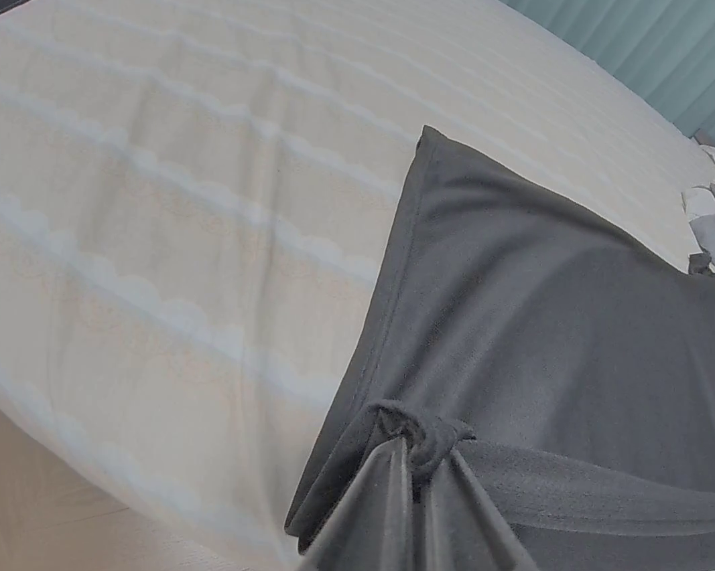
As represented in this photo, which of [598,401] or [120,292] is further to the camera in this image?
[598,401]

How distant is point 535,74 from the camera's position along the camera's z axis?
0.535 metres

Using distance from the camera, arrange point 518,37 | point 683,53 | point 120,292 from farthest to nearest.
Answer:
1. point 683,53
2. point 518,37
3. point 120,292

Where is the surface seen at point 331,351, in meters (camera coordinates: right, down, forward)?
(-0.014, 0.035, 0.183)

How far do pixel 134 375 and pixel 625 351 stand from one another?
0.334 m

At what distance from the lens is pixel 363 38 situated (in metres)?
0.388

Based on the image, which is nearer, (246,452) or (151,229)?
(246,452)

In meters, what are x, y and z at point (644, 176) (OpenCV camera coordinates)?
(0.501, -0.194, 0.466)

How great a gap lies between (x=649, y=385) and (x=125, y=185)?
0.407m

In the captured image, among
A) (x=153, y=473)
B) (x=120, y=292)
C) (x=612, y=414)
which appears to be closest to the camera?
(x=153, y=473)

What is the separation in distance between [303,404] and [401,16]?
60.3 centimetres

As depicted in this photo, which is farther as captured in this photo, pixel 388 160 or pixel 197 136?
pixel 388 160

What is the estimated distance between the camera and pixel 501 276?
0.765ft

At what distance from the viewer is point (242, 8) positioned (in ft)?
1.166

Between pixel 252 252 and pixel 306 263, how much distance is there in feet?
0.104

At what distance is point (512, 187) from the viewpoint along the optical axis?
286mm

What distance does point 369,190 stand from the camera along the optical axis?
0.818 ft

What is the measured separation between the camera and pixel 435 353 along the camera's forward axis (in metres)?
0.189

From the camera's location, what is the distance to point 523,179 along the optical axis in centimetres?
30.0

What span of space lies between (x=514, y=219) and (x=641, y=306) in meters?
0.160

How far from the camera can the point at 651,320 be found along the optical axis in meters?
0.260

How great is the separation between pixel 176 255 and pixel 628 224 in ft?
1.545

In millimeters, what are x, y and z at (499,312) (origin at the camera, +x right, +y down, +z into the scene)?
(92, 19, 215)
